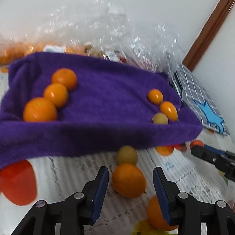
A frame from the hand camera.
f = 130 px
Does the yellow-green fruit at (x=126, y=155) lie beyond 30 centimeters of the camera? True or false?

false

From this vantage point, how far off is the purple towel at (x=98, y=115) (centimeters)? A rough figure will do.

around 19 centimeters

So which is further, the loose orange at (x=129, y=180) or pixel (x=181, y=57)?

pixel (x=181, y=57)

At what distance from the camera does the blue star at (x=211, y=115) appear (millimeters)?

around 363 millimeters

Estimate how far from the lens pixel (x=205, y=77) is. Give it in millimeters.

around 572 millimeters

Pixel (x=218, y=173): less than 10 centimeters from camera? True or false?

false

